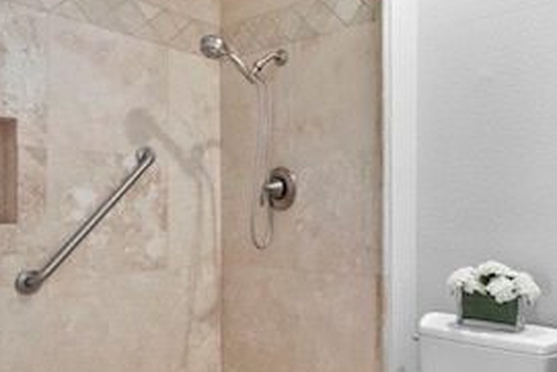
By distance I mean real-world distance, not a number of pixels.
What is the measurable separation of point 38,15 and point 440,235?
1553mm

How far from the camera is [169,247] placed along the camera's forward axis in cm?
226

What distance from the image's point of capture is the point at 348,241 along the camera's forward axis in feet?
6.40

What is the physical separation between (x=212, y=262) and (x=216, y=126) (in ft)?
1.94

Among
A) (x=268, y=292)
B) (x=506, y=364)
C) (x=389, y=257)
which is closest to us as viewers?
(x=506, y=364)

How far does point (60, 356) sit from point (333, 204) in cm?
108

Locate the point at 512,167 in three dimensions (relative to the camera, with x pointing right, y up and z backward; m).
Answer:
(0.78, 0.06, -1.69)

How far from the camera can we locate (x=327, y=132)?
2025 millimetres

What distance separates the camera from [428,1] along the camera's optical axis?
6.36 ft

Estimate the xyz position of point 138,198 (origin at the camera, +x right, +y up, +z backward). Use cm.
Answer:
(-51, -5, -218)

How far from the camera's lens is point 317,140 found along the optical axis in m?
2.06

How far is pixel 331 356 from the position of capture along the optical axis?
77.6 inches

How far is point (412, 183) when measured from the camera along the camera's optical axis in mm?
1938

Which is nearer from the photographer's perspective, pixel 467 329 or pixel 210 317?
pixel 467 329

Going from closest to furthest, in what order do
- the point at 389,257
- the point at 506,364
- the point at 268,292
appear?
the point at 506,364 → the point at 389,257 → the point at 268,292

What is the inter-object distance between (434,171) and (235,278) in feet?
3.24

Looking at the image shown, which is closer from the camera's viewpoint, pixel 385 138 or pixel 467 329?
pixel 467 329

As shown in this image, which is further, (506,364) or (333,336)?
(333,336)

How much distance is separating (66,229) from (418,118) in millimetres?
1301

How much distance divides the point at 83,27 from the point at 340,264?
4.06 feet

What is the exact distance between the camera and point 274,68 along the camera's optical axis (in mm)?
2224

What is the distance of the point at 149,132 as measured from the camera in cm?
221

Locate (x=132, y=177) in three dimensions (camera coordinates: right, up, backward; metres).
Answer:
(-0.52, 0.02, -2.10)
